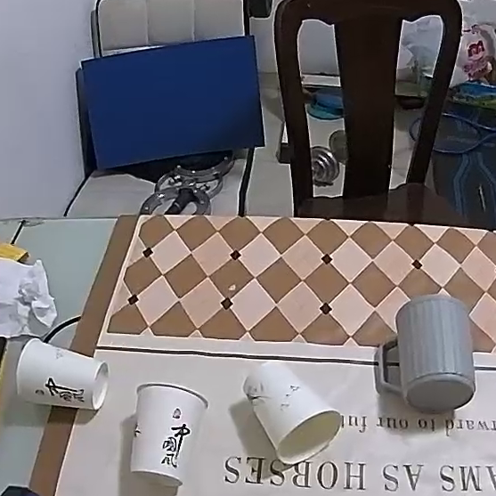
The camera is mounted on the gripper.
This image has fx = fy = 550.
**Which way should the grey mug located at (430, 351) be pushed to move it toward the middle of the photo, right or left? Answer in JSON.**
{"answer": "left"}

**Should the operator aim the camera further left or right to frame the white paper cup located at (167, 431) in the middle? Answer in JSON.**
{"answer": "left"}

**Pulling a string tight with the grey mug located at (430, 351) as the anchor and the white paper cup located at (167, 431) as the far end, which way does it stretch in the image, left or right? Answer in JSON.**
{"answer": "left"}

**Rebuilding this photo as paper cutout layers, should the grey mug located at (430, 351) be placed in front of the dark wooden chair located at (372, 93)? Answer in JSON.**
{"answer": "yes"}

